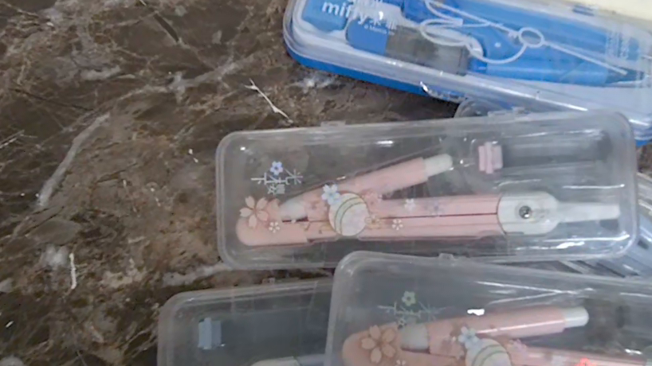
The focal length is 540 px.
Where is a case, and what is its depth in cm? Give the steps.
Location: (504, 186)
Endpoints: (216, 196), (634, 183)
Size in pixels = sqrt((634 - 216)^2 + (196 - 183)^2) = 418 px
Physical size: about 13.9 cm
Depth = focal length * physical size / size in pixels = 540 * 13.9 / 418 = 18.0 cm
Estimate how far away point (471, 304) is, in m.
0.163
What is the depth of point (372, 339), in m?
0.157
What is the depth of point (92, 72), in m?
0.217
